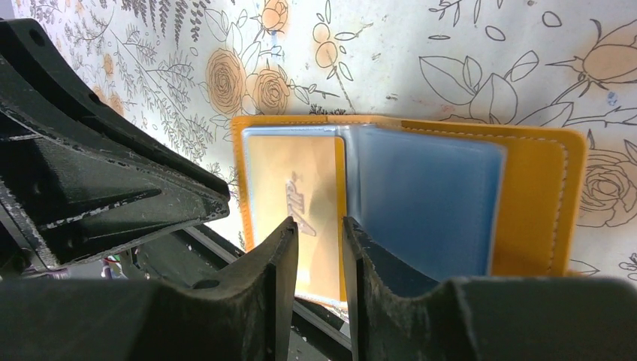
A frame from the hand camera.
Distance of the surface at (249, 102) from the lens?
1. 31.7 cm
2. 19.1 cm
2.
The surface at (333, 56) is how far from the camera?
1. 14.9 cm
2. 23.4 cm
1.
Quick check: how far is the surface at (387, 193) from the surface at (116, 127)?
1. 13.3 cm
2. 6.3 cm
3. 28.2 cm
1.
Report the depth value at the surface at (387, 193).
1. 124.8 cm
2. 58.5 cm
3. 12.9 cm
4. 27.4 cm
3.
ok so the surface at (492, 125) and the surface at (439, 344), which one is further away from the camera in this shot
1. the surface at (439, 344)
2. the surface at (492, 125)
2.
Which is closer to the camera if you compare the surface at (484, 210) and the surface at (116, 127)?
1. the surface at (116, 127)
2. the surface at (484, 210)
2.
